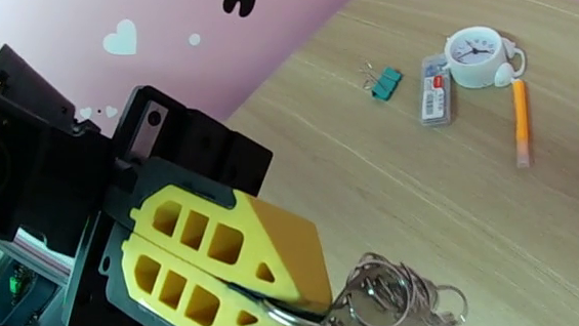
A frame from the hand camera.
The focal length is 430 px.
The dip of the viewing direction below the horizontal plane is 42 degrees.
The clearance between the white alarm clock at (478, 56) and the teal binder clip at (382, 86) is 8.7 cm.
